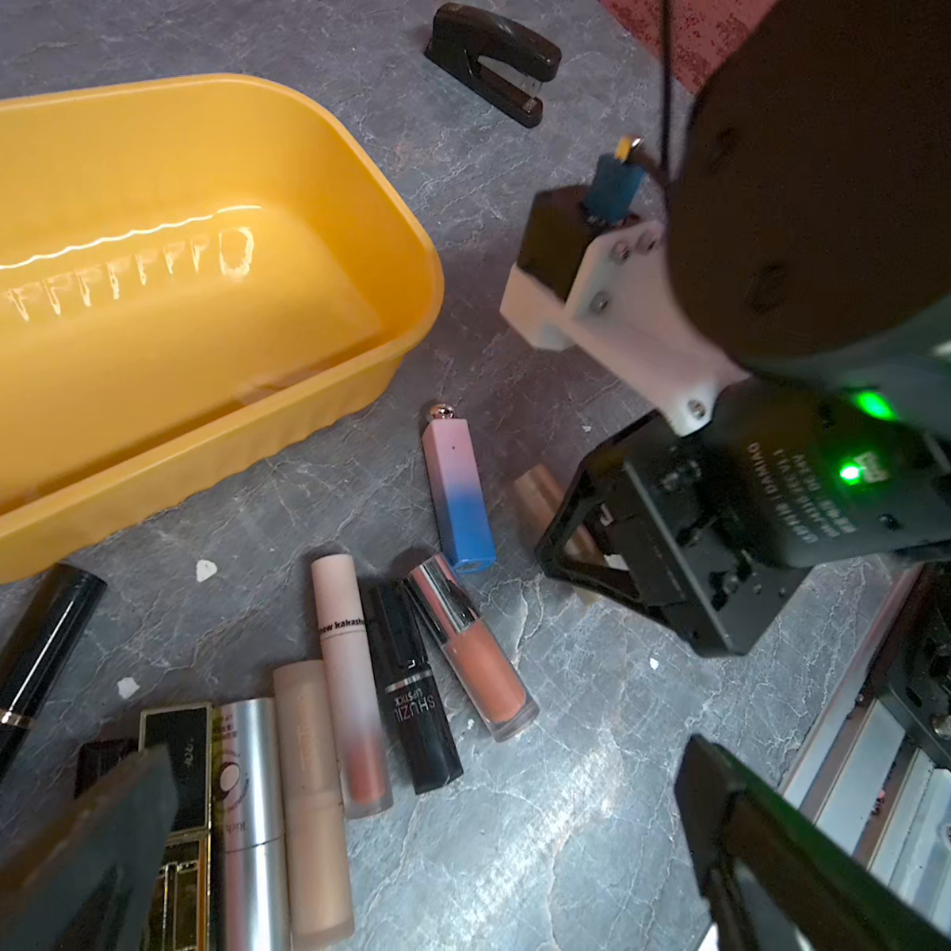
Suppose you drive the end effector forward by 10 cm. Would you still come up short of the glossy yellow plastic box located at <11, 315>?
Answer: yep
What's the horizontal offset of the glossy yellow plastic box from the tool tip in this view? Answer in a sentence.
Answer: I'd say 18.9 cm to the left.
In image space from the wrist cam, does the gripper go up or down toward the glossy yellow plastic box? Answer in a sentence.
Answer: Go up.
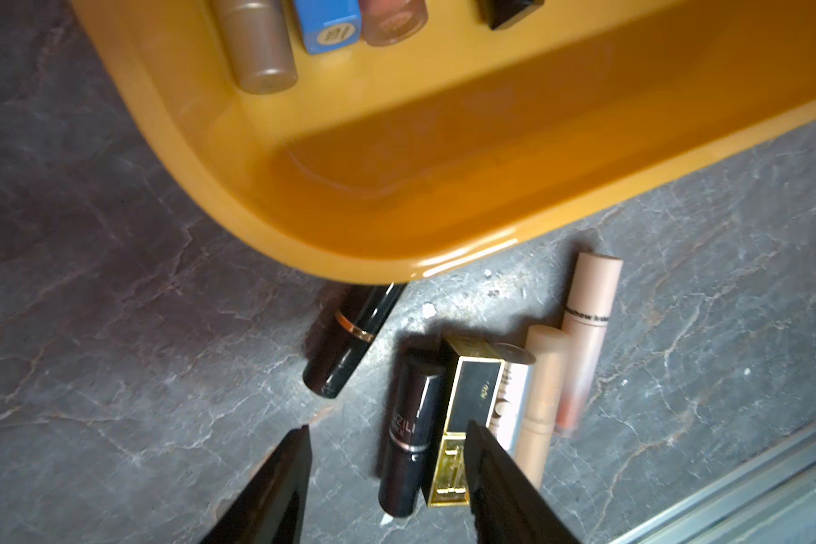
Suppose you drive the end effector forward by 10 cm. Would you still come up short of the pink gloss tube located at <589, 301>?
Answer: nope
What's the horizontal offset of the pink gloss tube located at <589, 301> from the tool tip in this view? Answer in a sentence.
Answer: I'd say 9.8 cm to the right.
